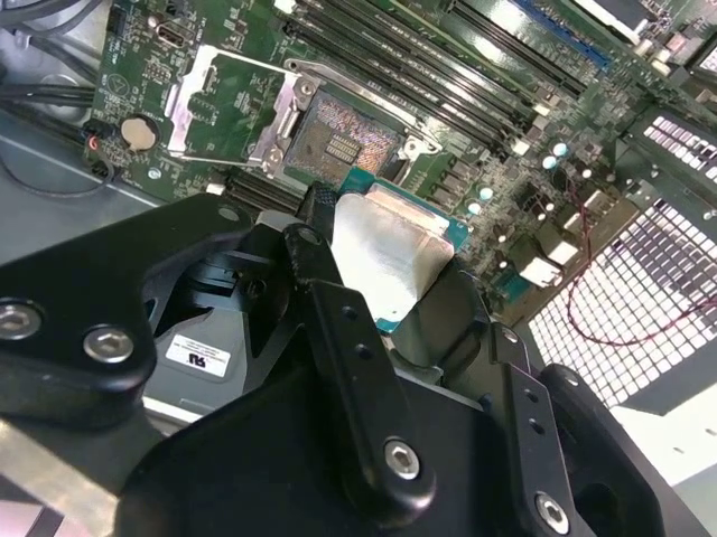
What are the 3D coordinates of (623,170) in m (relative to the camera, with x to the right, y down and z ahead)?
(0.166, -0.060, 0.273)

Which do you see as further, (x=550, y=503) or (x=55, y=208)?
(x=55, y=208)

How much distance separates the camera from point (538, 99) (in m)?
0.246

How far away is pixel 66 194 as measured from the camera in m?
0.255

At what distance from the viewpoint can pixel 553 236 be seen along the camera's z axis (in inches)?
11.26

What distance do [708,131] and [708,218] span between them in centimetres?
4.3

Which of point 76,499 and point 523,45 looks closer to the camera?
point 76,499

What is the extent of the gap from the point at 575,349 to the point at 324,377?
0.229 m

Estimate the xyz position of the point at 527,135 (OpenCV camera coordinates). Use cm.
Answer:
(9.6, -7.4, 24.9)

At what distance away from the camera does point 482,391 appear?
10.1 cm

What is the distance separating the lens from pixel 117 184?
11.35 inches

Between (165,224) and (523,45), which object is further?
(523,45)

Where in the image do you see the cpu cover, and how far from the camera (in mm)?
(223,102), 260 mm

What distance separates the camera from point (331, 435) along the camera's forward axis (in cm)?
6.8

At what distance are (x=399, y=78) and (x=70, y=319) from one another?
0.228 meters

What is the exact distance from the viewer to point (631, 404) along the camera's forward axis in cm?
20.8

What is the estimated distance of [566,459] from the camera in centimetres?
10.2

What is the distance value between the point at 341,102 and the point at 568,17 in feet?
0.397
